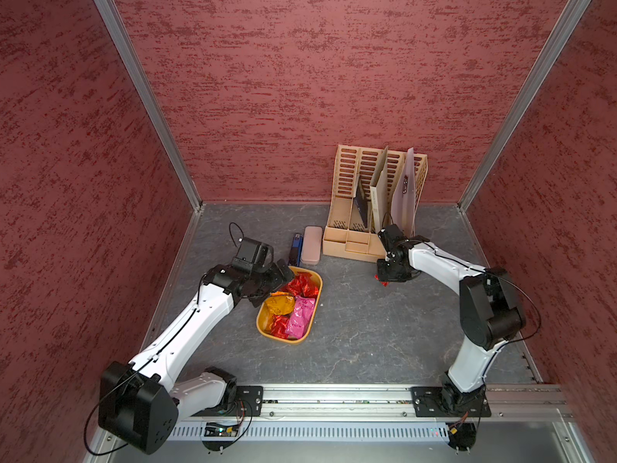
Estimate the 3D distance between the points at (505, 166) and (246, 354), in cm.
109.0
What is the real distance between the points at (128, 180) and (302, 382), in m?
0.772
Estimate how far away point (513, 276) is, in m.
0.976
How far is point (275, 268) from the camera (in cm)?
72.4
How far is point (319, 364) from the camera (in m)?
0.820
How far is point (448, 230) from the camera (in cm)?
115.1
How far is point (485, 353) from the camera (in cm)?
53.3
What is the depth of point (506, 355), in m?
0.842
